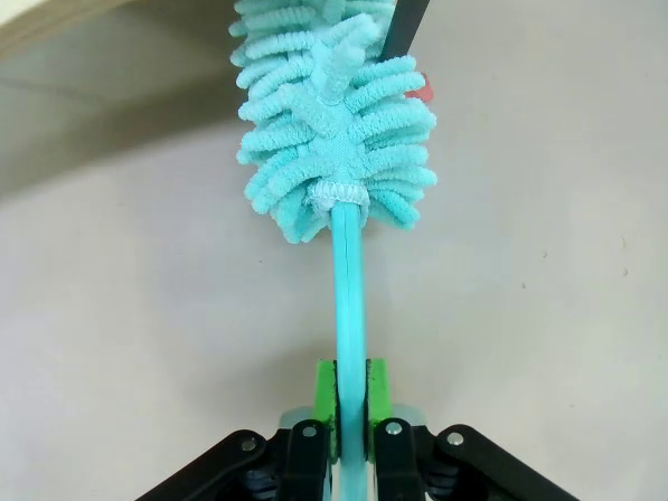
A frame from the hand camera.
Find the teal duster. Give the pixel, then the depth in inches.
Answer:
(x=329, y=134), 5 inches
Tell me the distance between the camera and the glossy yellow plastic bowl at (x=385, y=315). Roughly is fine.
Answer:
Glossy yellow plastic bowl not visible.
